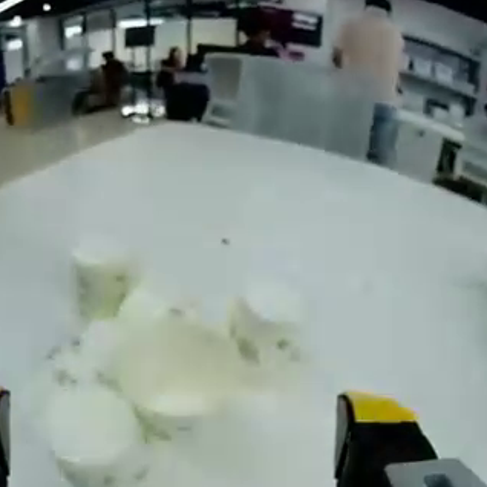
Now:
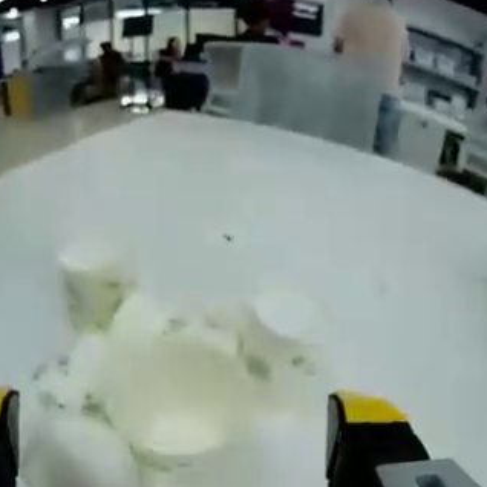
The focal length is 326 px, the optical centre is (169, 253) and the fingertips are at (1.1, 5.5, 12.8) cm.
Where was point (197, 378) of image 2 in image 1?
[193, 358]
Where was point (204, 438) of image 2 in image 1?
[199, 405]
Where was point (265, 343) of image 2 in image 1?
[253, 327]
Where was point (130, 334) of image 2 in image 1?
[135, 320]
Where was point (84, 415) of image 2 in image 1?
[96, 386]
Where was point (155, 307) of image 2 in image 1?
[157, 298]
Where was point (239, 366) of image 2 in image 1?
[232, 348]
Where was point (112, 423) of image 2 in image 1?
[120, 391]
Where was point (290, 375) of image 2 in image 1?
[275, 357]
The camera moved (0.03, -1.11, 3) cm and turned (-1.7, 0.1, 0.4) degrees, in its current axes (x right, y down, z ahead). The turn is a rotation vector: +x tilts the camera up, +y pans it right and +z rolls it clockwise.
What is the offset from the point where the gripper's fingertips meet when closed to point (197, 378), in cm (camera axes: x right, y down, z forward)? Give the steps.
Match in image 1: (193, 358)
Lens distortion: too large to triangulate
Depth ~ 19.1 cm
Right of the camera ~ 1.7 cm
Down from the camera ~ 7.7 cm
From the fingertips = (right, down, depth) - fingertips = (1.7, 7.7, 19.1) - (1.1, 5.5, 12.8) = (0.6, 2.2, 6.3) cm
If I closed now, would that point be between the fingertips? no
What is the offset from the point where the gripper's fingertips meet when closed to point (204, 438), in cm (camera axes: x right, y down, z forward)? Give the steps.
Match in image 1: (199, 405)
Lens distortion: too large to triangulate
Depth ~ 13.9 cm
Right of the camera ~ 1.7 cm
Down from the camera ~ 8.9 cm
From the fingertips = (right, down, depth) - fingertips = (1.7, 8.9, 13.9) - (1.1, 5.5, 12.8) = (0.6, 3.4, 1.1) cm
If I closed now, would that point be between the fingertips? no
